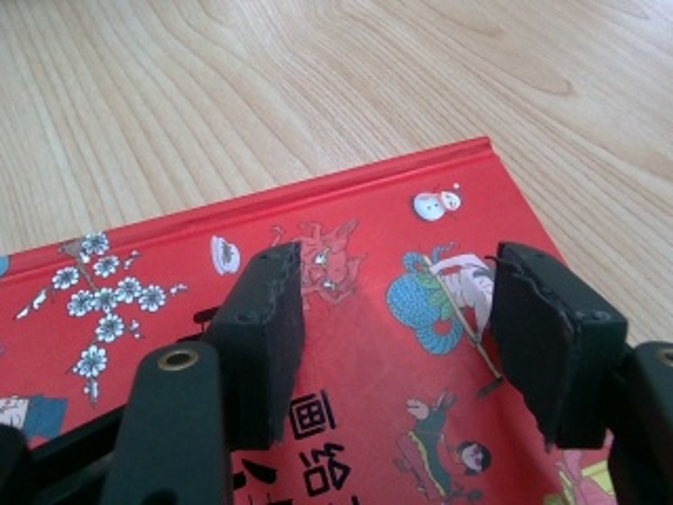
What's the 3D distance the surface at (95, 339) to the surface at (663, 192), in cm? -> 16.9
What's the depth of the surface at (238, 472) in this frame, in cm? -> 9.4
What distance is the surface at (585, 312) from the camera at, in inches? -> 2.6
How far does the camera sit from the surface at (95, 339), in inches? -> 4.4
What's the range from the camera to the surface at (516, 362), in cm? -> 8.3
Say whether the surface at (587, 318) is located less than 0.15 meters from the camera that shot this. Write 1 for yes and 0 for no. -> 1
